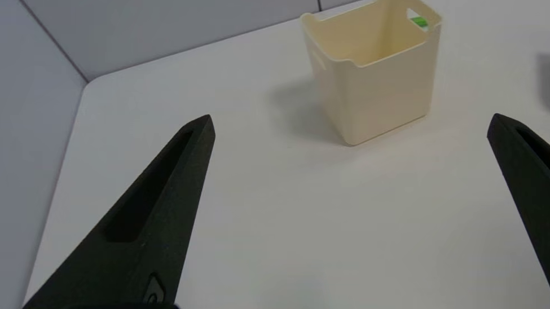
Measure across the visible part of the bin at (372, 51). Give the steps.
Physical size ≈ 13.9 cm
Edges: (362, 6), (403, 123)
Size in the image = √((403 − 362)² + (123 − 6)²) = 124 px
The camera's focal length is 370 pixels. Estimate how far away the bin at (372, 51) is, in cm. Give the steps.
Depth = focal length × physical size ÷ size in the image = 370 × 13.9 ÷ 124 = 41.5 cm
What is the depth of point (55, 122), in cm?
48.5
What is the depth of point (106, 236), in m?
0.07
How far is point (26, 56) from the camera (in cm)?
46.7
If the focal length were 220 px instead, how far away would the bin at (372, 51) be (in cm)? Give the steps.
Depth = focal length × physical size ÷ size in the image = 220 × 13.9 ÷ 124 = 24.7 cm
